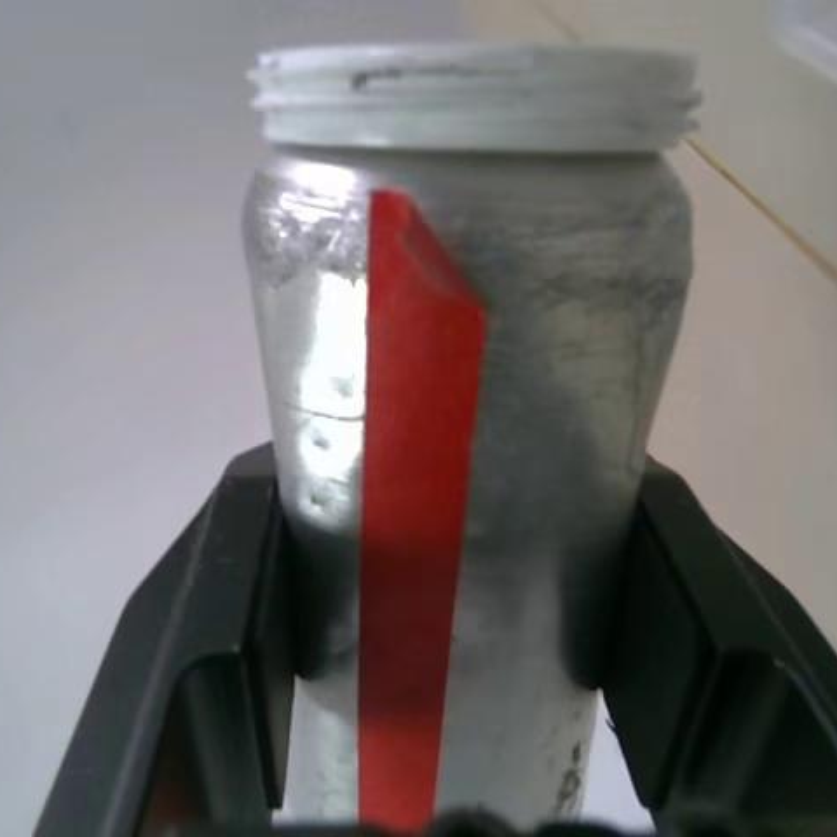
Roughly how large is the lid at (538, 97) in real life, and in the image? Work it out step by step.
True size ≈ 4.0 cm
Edges: (257, 97), (698, 97)
Apparent size = 698 − 257 = 441 px
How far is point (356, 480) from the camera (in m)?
0.064
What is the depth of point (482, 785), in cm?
8.1
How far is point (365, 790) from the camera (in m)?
0.082
